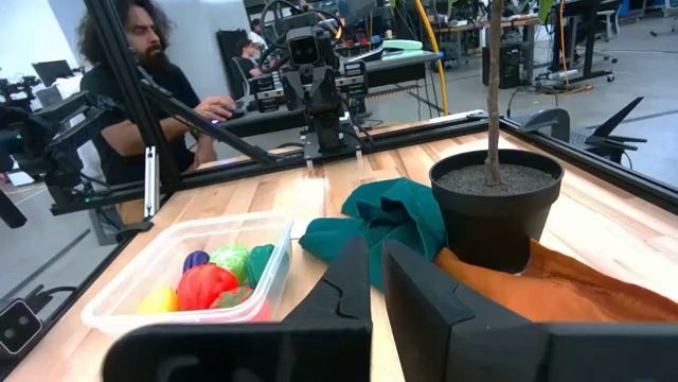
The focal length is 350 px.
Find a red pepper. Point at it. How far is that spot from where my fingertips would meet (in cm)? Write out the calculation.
Where the fingertips would meet: at (370, 251), depth ≈ 10.9 cm
Red pepper: at (208, 280), depth ≈ 32.3 cm
Forward = object depth - fingertip depth = 32.3 - 10.9 = 21.4 cm
Right of the fingertips ≈ -13.2 cm
Down from the fingertips ≈ 6.4 cm
Total distance = √(forward² + right² + down²) = √(21.4² + (-13.2)² + 6.4²) = 25.9 cm
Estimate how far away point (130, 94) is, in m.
0.668
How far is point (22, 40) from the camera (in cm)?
393.0
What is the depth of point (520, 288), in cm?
28.1
